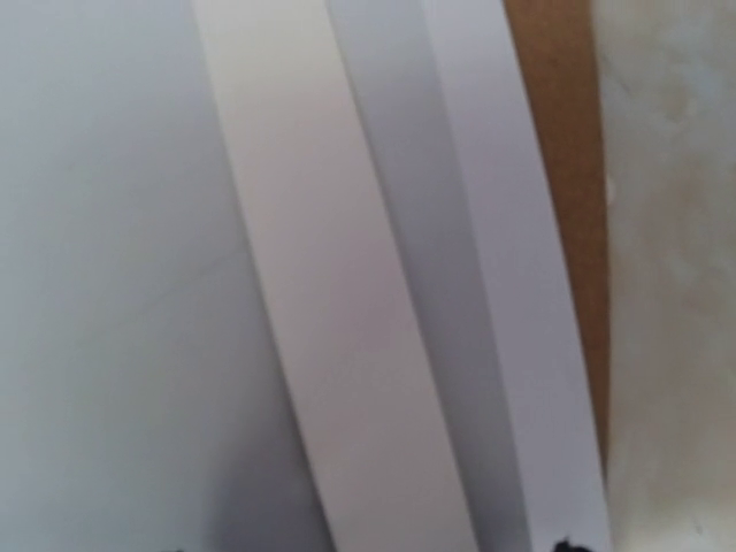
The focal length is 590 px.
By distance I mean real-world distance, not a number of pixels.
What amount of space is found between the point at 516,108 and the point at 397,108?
0.02 m

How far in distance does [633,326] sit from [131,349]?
97 mm

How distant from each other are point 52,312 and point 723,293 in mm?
136

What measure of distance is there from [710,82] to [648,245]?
0.135 feet

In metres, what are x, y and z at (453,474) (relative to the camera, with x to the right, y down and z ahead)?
(0.017, 0.037, 0.106)

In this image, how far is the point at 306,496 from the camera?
0.10 metres

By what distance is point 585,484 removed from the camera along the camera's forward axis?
0.11 metres

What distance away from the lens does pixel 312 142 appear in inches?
4.17

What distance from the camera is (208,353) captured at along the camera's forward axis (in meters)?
0.10

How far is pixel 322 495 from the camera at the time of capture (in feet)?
0.34

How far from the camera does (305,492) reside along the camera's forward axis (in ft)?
0.34

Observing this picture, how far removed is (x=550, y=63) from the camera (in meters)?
0.11

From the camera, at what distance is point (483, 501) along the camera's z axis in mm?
106

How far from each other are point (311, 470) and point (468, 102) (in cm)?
7.5

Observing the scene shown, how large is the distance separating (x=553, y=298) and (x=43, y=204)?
0.10 metres

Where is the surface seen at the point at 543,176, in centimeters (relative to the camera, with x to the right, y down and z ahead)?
(3.5, -1.9, 10.9)

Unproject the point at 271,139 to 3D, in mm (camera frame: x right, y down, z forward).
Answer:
(-17, -25, 105)

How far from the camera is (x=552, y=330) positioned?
0.11 metres
